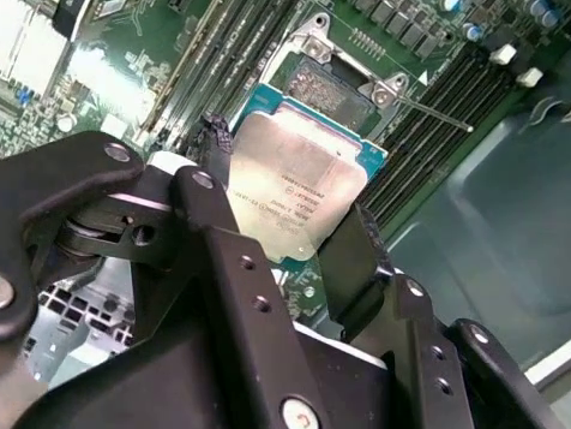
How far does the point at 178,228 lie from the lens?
0.343 feet

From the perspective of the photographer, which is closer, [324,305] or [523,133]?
[523,133]

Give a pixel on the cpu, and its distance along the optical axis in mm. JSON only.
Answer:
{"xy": [294, 184], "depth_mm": 151}

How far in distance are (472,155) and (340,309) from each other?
0.194 meters

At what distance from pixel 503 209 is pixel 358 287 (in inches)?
5.83

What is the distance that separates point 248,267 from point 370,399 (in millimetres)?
32

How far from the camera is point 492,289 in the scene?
0.744 feet

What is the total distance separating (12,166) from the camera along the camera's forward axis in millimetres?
84

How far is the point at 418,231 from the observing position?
30.3cm

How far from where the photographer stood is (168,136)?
0.280 m

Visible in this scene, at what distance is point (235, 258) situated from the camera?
0.088 meters

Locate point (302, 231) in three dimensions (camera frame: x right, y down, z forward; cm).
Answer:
(0.6, 0.6, 16.0)

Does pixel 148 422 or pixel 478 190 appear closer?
pixel 148 422

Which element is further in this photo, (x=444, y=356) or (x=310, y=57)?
(x=310, y=57)

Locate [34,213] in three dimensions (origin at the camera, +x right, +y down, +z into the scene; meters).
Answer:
(-0.043, 0.000, 0.077)

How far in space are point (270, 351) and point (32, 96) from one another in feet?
0.858

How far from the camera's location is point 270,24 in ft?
0.834

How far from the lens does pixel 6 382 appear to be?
0.061 meters
